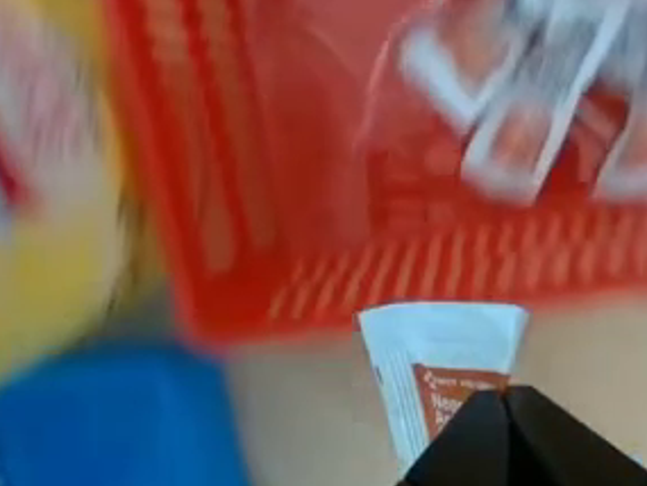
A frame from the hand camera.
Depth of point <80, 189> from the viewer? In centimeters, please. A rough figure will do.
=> Approx. 18 centimeters
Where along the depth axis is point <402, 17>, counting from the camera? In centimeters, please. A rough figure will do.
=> Approx. 22 centimeters
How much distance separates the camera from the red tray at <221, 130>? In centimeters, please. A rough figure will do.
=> Approx. 21 centimeters
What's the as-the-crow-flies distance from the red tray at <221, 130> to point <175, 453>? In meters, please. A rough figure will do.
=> Approx. 0.09 meters
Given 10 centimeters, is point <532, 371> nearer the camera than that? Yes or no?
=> No
